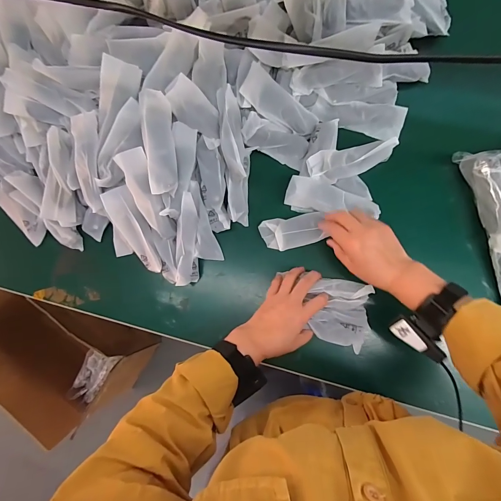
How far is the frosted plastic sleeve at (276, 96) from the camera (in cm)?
50.3
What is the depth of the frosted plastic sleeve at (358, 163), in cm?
50.7
